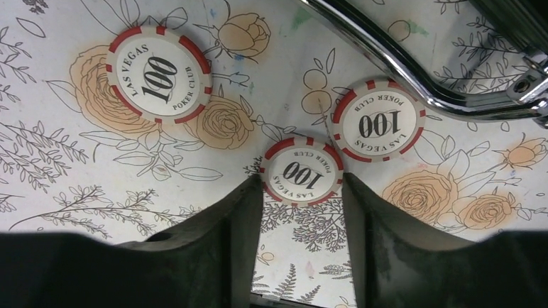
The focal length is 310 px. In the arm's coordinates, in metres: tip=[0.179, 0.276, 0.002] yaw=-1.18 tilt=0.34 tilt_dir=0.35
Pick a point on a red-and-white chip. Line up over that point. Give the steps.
Red-and-white chip: pixel (157, 65)
Spot straight below the gripper: (302, 179)
Gap right in the image ≈ -0.054 m
Gap up in the image ≈ 0.058 m
Image right, in the arm's axes = (cos(yaw), sin(yaw)) = (cos(-1.18), sin(-1.18)) = (0.381, -0.925)
Image up, in the arm's axes = (-sin(yaw), cos(yaw)) = (0.925, 0.381)
Move = gap right · image right + gap up · image up = -0.054 · (0.381, -0.925) + 0.058 · (0.925, 0.381) = (0.033, 0.072) m
Target = tip + move = (0.179, 0.276) + (0.033, 0.072) = (0.212, 0.348) m
Distance to move = √(0.033² + 0.072²) = 0.079 m
Lined up to begin with (within 0.02 m)? 0.079 ≥ 0.02, so no
